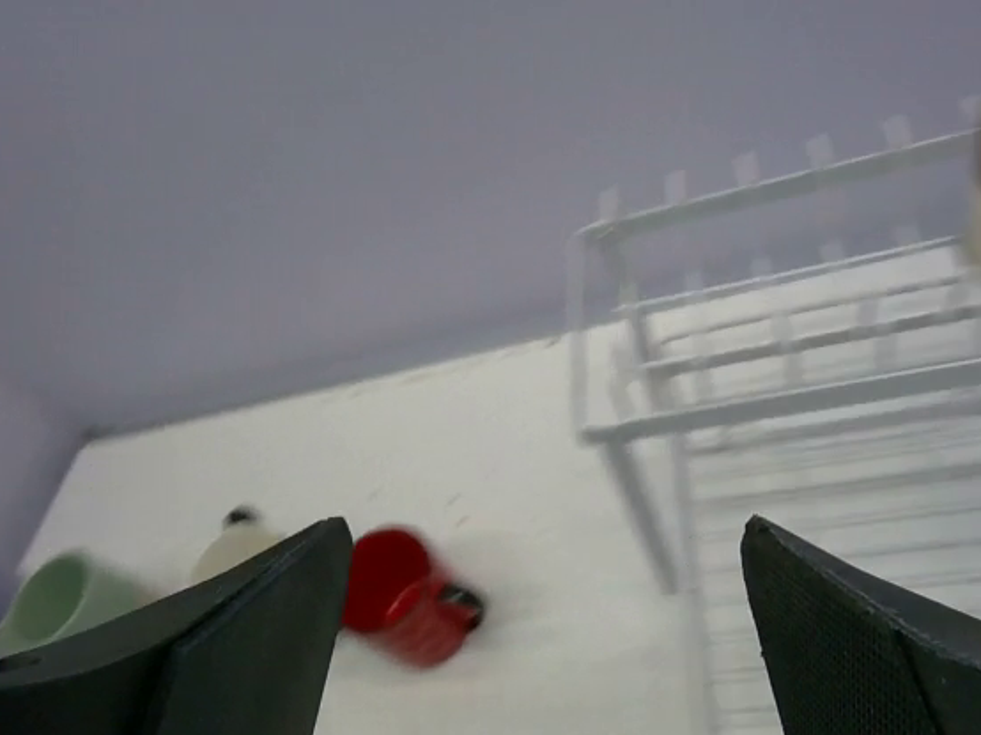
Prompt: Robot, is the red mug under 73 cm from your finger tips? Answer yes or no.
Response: yes

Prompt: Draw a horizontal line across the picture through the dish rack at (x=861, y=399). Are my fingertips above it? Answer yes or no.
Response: no

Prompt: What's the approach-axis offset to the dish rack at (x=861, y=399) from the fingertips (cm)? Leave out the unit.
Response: 11.9

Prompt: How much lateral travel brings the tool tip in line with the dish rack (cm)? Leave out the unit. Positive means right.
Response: 13.5

